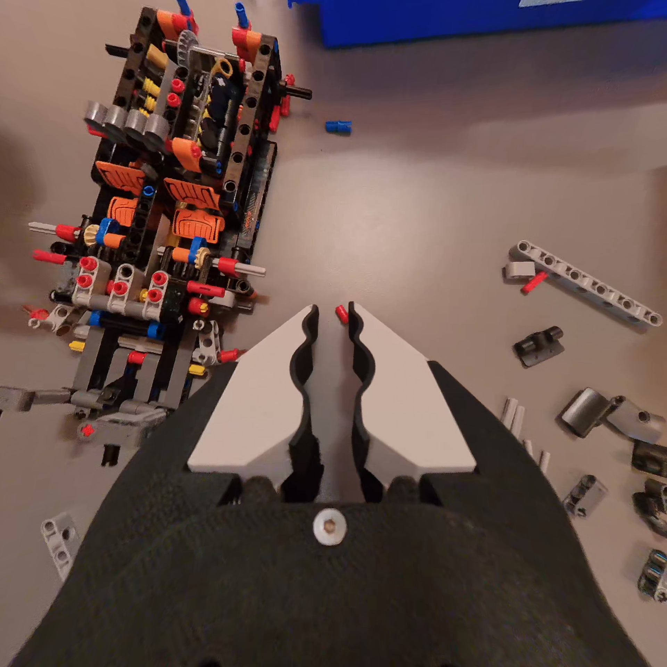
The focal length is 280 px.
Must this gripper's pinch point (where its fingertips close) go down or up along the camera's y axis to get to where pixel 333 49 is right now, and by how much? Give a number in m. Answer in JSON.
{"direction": "up", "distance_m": 0.167}

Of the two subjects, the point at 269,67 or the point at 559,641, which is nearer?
the point at 559,641

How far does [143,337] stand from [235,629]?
5.79 inches

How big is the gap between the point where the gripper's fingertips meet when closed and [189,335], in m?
0.08

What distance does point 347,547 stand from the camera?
4.7 centimetres

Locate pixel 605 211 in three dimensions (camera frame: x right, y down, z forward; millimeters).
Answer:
(163, -73, 168)

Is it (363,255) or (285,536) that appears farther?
(363,255)

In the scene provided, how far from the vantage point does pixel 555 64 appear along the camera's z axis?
0.18 metres

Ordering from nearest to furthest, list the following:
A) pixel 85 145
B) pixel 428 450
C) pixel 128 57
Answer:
pixel 428 450 < pixel 128 57 < pixel 85 145

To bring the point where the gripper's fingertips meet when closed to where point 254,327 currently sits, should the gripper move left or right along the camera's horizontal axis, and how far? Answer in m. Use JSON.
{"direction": "left", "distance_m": 0.046}

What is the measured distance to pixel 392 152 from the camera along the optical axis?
0.565 feet

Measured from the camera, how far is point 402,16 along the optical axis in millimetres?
162

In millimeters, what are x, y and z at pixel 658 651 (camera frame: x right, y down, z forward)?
(166, 162, 143)

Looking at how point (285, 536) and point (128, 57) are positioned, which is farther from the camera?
point (128, 57)

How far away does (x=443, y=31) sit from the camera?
17.3 cm

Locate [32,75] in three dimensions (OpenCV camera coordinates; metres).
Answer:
(-0.189, -0.162, 0.176)

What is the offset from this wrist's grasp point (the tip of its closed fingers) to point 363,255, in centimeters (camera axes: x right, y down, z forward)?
(1.7, -3.2, 1.3)

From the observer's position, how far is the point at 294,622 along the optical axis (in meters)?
0.04

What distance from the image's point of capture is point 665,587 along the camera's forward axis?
0.462ft

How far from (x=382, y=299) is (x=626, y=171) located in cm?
17.0

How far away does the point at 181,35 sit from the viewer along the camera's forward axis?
14.7cm

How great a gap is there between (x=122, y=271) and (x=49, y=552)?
15.3cm

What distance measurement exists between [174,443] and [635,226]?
0.842ft

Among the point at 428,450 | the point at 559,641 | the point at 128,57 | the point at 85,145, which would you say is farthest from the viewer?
the point at 85,145

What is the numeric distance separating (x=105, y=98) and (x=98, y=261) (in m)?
0.13

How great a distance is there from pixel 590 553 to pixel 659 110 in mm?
266

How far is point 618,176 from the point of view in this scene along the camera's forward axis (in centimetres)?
17.0
